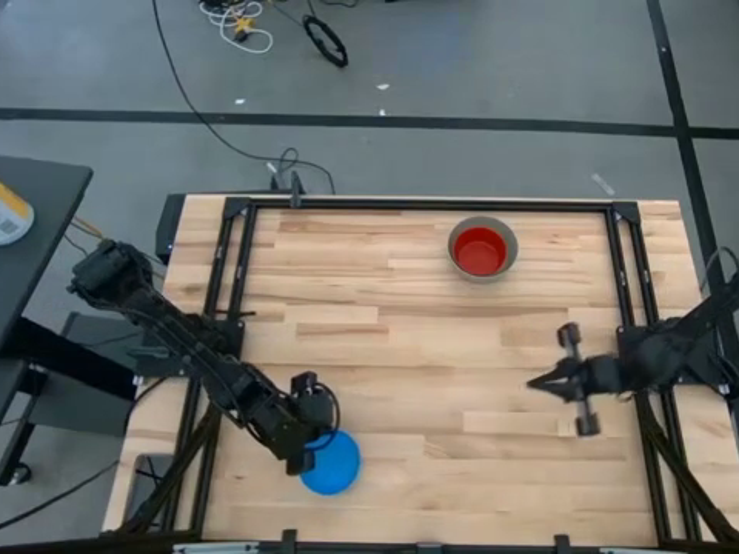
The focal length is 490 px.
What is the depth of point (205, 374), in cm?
72.7
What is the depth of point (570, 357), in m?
0.788
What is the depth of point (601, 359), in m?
0.741
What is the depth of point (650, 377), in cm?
75.5
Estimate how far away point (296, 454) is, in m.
0.837
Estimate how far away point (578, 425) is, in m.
0.806
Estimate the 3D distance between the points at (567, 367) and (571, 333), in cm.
5.6
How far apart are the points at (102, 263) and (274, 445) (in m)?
0.356
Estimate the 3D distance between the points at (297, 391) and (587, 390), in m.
0.511
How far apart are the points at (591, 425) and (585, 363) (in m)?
0.097
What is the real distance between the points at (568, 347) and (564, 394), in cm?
7.9
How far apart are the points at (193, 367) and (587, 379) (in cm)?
61.3
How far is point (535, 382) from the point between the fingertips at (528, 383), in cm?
1.0
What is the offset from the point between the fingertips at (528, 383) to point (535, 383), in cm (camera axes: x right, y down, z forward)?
0.9, -0.1, -0.6
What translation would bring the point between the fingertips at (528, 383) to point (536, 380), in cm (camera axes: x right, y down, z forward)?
1.1, -0.6, -0.5
